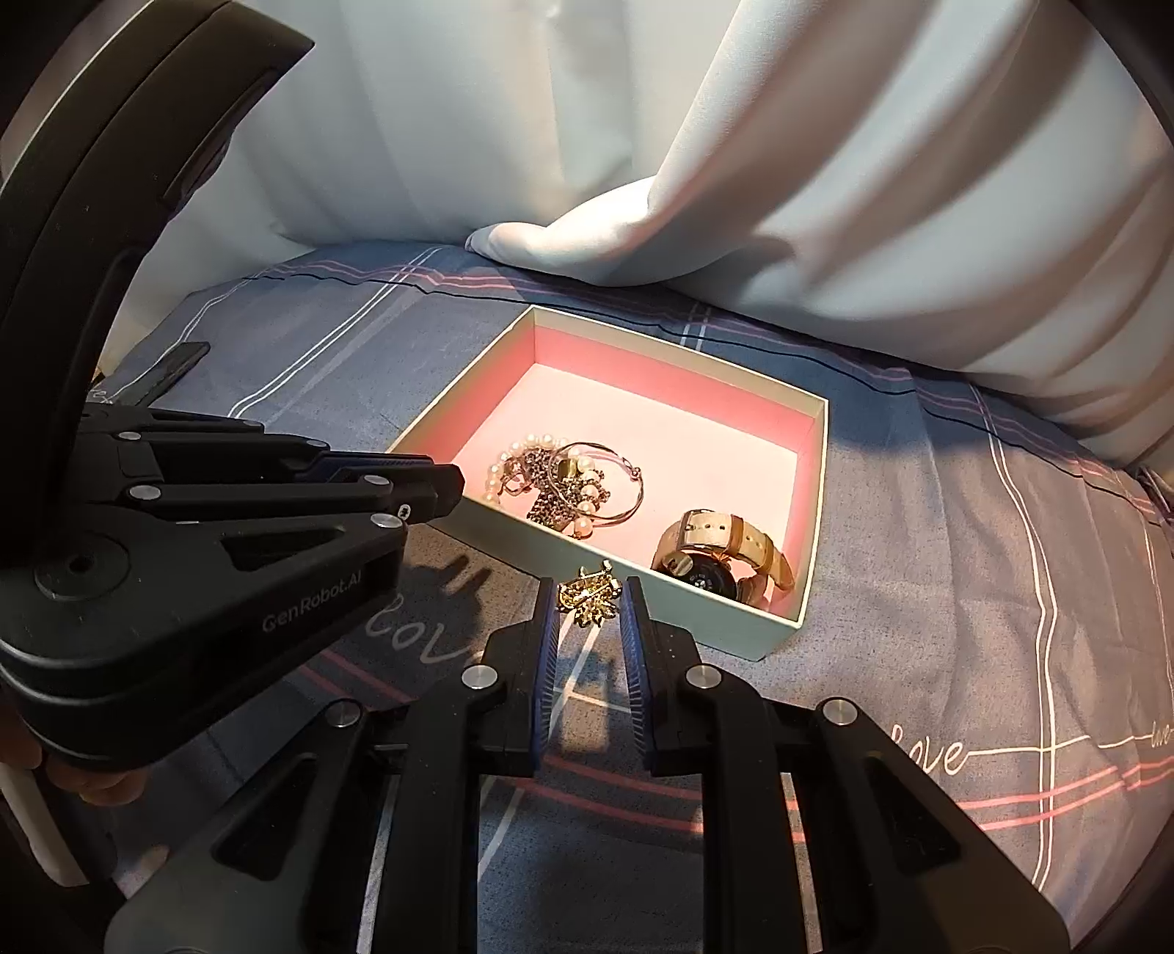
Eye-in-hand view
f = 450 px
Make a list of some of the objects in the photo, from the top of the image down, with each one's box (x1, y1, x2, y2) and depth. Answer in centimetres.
- open jewelry box: [390, 306, 828, 660], 28.4 cm
- wristwatch: [652, 509, 795, 605], 17.1 cm

